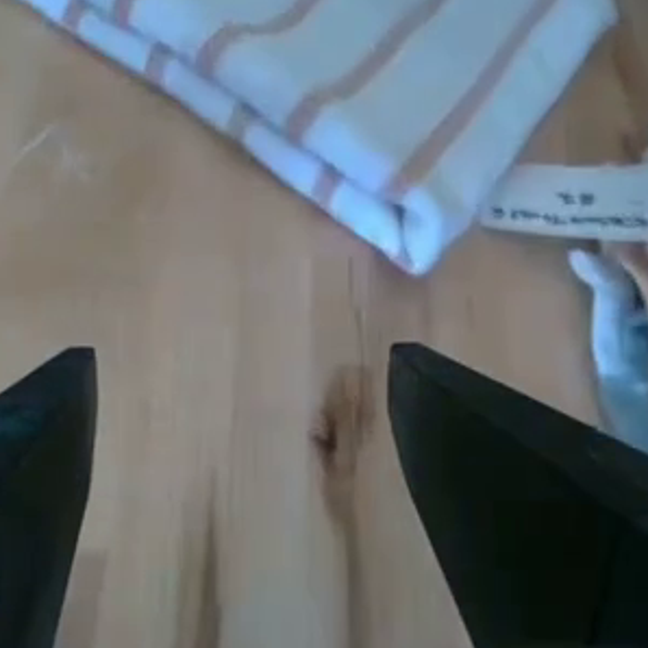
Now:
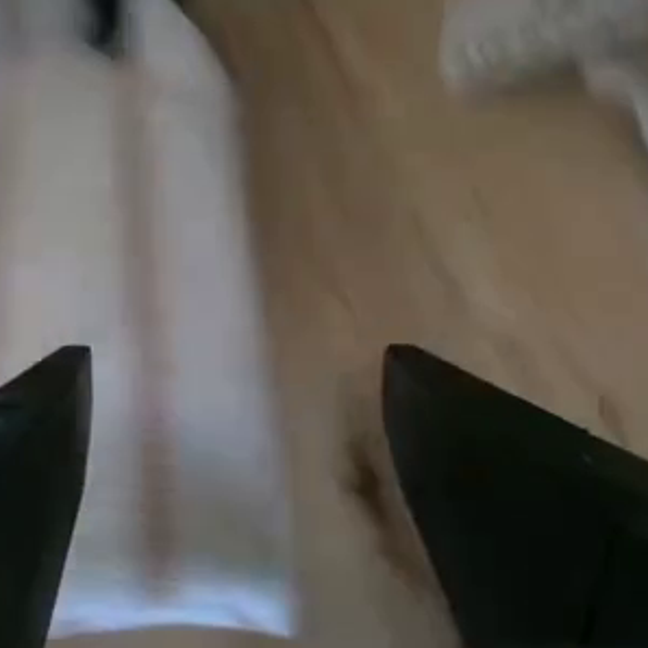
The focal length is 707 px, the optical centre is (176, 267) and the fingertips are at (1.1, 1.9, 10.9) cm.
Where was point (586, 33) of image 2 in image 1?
[586, 228]
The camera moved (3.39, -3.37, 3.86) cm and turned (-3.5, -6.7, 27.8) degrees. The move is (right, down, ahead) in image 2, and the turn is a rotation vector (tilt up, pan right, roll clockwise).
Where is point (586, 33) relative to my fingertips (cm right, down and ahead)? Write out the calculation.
In image 1: (586, 228)
Lens distortion: small
Without the rotation = (586, 228) rotated by (3.5, 6.7, -27.8) degrees = (624, -44)
Shift in y = -44 - 33 = -77 px
Pixels from centre = -44 - 267 = -311 px
Depth = (focal length * move down - pixels from centre * move ahead) / shift = (707 * (-3.37) - (-311) * 3.86) / (-77) = (-2382.59 - (-1200.46)) / (-77) = -1182.13 / (-77) = 15.4 cm
Right of the camera = (x - centre x) * depth / focal length = (586 - 176) * 15.4 / 707 = 8.9 cm
Down from the camera = (y - centre y) * depth / focal length = (33 - 267) * 15.4 / 707 = -5.1 cm
From the fingertips = (right, down, depth) - fingertips = (8.9, -5.1, 15.4) - (1.1, 1.9, 10.9) = (7.8, -7.0, 4.5) cm
Between the fingers? no
